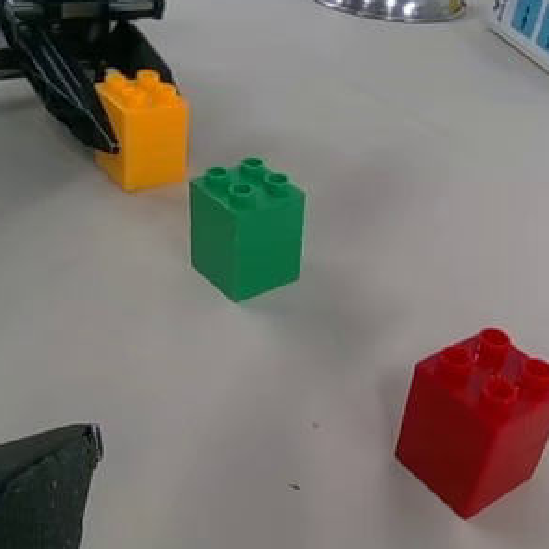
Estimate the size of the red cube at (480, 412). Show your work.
True span ≈ 4.9 cm
Opposite edges: (419, 480), (531, 356)
Span in pixels = √((531 − 419)² + (480 − 356)²) = 167 px
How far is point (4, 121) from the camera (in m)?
0.379
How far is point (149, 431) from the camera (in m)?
0.226
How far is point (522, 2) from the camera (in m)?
0.541
